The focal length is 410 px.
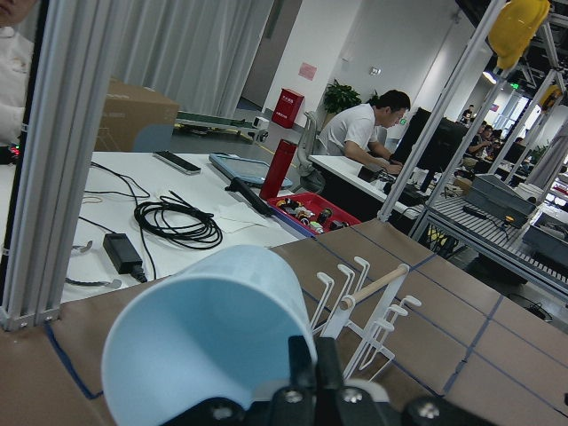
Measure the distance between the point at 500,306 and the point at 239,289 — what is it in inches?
48.02

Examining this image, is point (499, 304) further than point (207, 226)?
Yes

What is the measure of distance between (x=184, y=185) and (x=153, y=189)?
124 mm

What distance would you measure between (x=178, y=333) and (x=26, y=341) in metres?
0.43

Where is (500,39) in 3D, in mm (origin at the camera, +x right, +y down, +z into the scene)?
(824, -676, 1582)

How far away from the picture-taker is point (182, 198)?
123.9 cm

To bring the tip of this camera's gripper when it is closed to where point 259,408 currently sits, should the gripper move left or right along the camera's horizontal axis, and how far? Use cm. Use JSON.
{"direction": "left", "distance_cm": 2.0}

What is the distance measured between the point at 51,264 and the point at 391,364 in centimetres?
59.8

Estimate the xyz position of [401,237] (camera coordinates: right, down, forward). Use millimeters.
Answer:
(401, 79, 1433)

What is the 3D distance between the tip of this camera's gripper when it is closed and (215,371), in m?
0.07

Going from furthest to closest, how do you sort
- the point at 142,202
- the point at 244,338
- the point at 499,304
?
the point at 499,304
the point at 142,202
the point at 244,338

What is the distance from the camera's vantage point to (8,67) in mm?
1285

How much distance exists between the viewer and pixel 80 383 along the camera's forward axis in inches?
19.66

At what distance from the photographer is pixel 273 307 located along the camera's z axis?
21.4 cm

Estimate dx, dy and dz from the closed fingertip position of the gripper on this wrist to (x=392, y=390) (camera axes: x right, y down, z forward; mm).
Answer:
(171, 246, 548)

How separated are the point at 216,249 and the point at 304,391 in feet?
3.12

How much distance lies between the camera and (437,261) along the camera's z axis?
136.2 cm

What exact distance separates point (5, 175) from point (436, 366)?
106.6 cm

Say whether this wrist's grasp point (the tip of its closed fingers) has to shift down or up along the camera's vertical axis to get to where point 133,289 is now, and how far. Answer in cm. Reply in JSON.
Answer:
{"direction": "down", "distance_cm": 6.7}

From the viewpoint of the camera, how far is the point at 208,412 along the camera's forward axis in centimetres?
10.4

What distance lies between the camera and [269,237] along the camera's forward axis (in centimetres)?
122.3

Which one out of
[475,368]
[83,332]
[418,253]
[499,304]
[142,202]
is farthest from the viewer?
[418,253]

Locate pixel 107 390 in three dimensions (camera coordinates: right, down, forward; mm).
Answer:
(-70, 69, 162)

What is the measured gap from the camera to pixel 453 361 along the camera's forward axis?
860 mm

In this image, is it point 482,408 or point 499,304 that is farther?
point 499,304

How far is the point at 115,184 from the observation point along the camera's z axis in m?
1.16

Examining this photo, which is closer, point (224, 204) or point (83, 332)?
point (83, 332)
